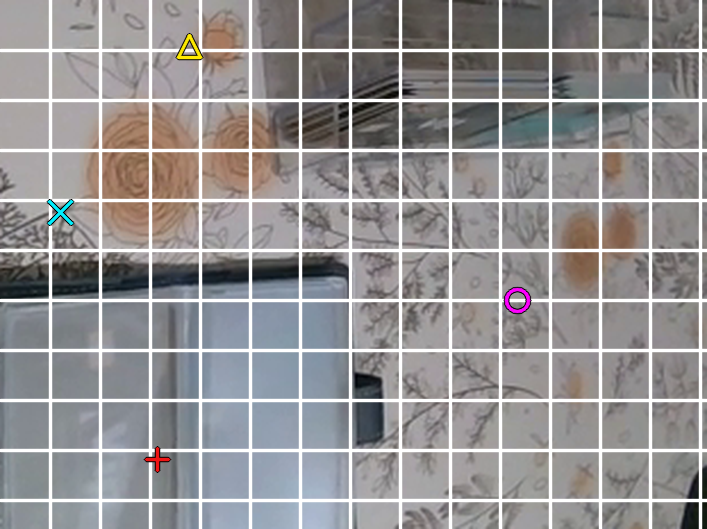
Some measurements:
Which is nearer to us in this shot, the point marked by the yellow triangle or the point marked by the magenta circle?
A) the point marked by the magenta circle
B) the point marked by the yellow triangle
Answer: B) the point marked by the yellow triangle
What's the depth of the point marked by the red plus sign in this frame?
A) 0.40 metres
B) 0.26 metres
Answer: B) 0.26 metres
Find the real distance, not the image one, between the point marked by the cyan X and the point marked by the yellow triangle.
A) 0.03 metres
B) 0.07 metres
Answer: B) 0.07 metres
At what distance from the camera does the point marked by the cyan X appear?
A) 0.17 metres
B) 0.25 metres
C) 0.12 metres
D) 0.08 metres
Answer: B) 0.25 metres
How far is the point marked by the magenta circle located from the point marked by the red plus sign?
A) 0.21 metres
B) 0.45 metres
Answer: A) 0.21 metres
